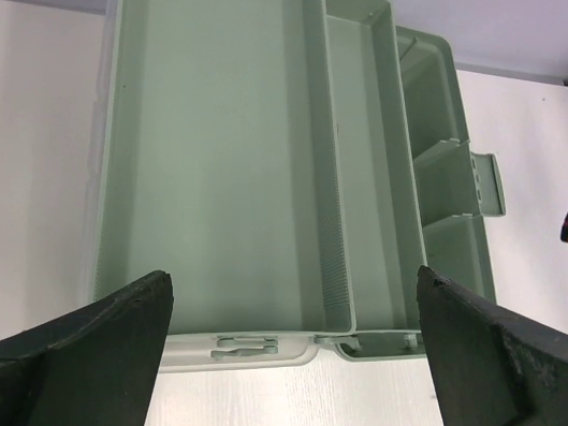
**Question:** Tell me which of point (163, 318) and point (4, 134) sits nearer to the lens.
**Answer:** point (163, 318)

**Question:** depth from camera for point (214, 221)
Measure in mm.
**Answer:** 320 mm

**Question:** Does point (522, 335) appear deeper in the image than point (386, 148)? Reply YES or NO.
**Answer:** NO

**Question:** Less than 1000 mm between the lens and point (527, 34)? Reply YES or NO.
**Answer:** YES

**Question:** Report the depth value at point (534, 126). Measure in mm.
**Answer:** 774 mm

